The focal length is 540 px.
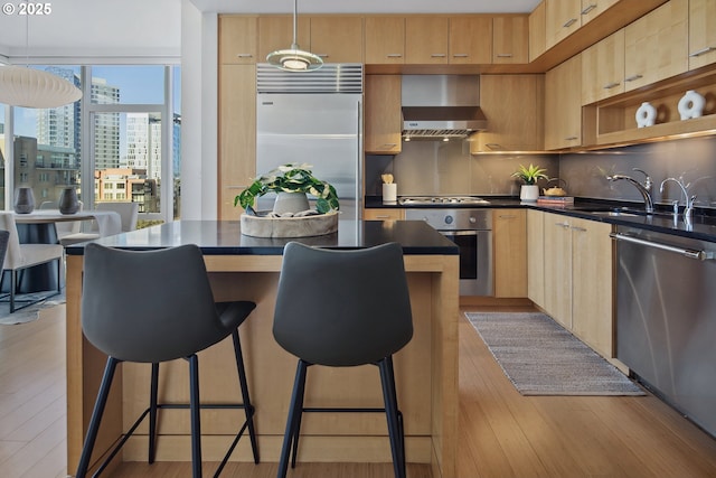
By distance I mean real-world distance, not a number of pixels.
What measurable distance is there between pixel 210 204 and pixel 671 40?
11.2 feet

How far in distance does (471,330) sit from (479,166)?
188 centimetres

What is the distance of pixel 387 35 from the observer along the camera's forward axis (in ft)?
14.7

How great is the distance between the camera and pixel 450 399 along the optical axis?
1810 mm

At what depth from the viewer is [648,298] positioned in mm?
2615

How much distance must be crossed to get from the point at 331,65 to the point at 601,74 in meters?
2.04

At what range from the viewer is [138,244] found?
1.82 meters

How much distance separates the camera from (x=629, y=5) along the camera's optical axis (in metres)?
2.99

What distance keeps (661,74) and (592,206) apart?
138cm

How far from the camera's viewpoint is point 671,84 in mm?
3053

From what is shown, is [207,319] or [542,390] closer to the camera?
[207,319]

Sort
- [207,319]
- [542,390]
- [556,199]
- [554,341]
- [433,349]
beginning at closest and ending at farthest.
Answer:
[207,319], [433,349], [542,390], [554,341], [556,199]

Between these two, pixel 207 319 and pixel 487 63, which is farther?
pixel 487 63

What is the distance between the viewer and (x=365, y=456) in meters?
2.11

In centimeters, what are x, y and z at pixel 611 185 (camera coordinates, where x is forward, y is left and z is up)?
(419, -195, 41)

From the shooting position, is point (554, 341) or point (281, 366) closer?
point (281, 366)

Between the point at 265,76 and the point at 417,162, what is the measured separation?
164cm

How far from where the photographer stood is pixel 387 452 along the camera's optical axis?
2.11 m

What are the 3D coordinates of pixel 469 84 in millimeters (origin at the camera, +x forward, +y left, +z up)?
(4879, -999, 1385)

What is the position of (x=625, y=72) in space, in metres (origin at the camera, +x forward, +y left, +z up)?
(3.32, -1.63, 1.02)

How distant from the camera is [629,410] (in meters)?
2.54

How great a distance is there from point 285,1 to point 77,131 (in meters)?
3.71

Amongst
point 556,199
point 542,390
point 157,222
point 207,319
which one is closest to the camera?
point 207,319
